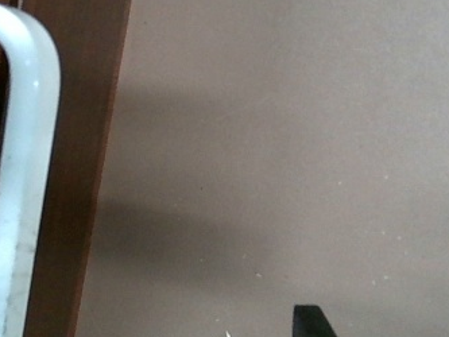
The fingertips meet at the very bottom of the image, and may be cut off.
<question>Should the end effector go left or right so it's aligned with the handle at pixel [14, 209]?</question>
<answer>left</answer>
